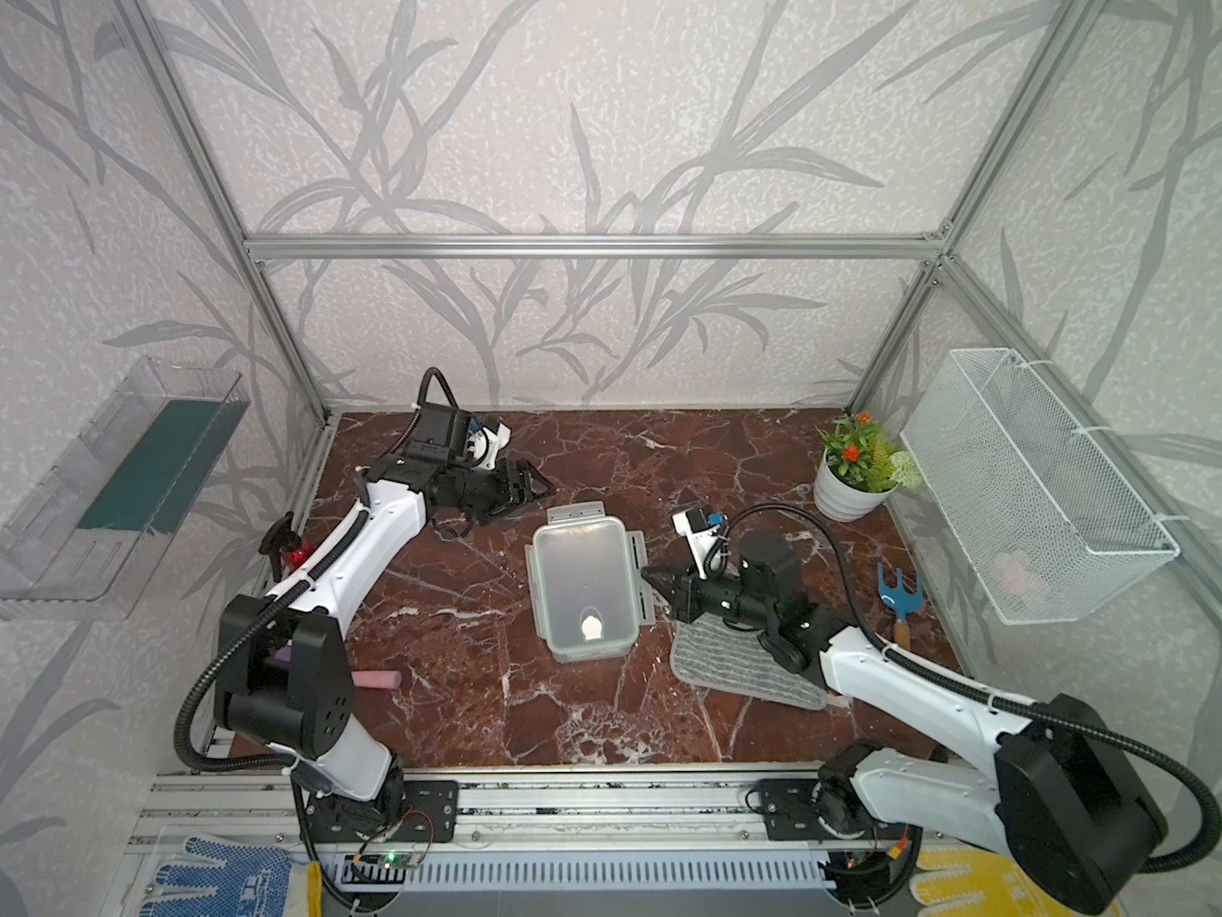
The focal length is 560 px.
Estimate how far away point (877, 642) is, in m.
0.578
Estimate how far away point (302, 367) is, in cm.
114.5
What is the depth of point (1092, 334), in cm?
72.5
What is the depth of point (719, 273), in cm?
103.0
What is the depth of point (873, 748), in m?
0.665
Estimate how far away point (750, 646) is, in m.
0.894
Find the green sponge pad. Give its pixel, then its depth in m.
(160, 485), 0.638 m
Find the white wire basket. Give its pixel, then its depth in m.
(1063, 528), 0.621 m
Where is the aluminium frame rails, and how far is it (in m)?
(937, 247), 0.952 m
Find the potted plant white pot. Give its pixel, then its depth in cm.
(835, 499), 99.0 cm
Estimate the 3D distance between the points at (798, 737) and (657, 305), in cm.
76.5
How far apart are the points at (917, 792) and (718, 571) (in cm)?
29.5
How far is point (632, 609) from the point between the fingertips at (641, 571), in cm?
5.8
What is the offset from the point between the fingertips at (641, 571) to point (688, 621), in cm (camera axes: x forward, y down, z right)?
-9.1, 4.6, 4.7
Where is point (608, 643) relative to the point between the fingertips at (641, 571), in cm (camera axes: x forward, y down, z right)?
1.2, 10.8, -4.8
